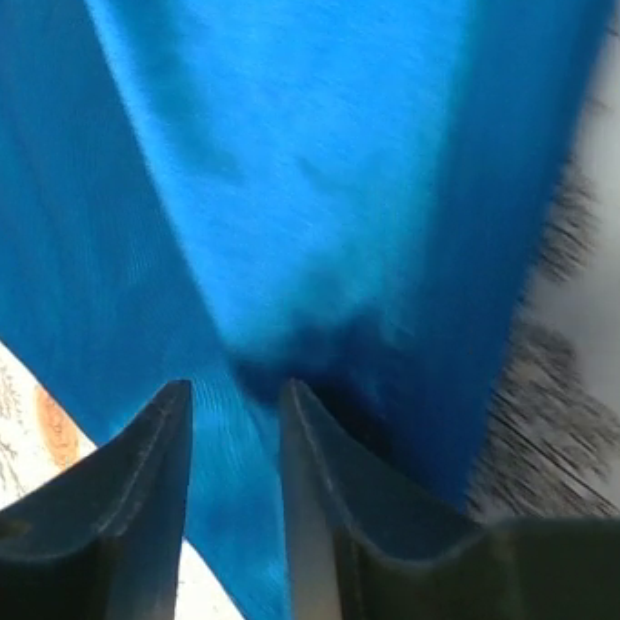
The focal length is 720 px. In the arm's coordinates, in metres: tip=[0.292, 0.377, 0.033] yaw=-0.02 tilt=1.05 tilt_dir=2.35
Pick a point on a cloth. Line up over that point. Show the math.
Cloth: at (270, 88)
Going straight down, the gripper lands at: (275, 384)
Gap right in the image ≈ -0.003 m
Gap up in the image ≈ 0.062 m
Image right, in the arm's axes = (cos(yaw), sin(yaw)) = (cos(-0.02), sin(-0.02)) = (1.000, -0.020)
Image up, in the arm's axes = (-sin(yaw), cos(yaw)) = (0.020, 1.000)
Move = gap right · image right + gap up · image up = -0.003 · (1.000, -0.020) + 0.062 · (0.020, 1.000) = (-0.002, 0.062) m
New position = tip + move = (0.292, 0.377) + (-0.002, 0.062) = (0.290, 0.439) m
Distance to move = √((-0.002)² + 0.062²) = 0.062 m
Lined up before moving (within 0.02 m)? 0.062 ≥ 0.02, so no
